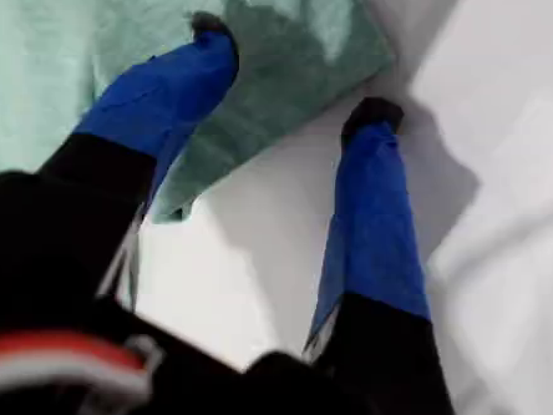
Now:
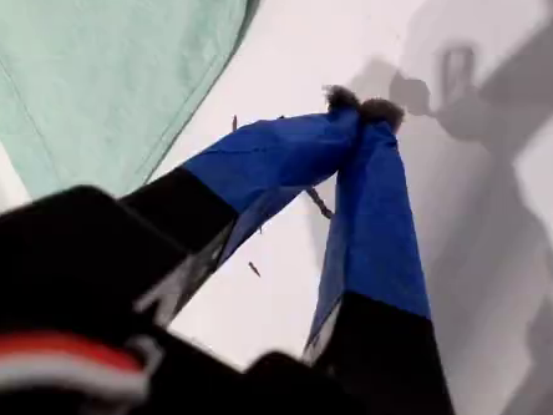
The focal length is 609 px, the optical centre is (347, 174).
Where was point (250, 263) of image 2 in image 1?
out of view
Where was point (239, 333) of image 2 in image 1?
out of view
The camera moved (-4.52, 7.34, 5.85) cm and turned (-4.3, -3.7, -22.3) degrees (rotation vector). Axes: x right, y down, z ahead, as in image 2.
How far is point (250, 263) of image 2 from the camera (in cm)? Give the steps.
Match in image 1: out of view, so can't triangulate
Depth by eye ≈ 23.3 cm
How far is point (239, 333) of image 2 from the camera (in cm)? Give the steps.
Match in image 1: out of view, so can't triangulate
Depth by eye ≈ 24.1 cm
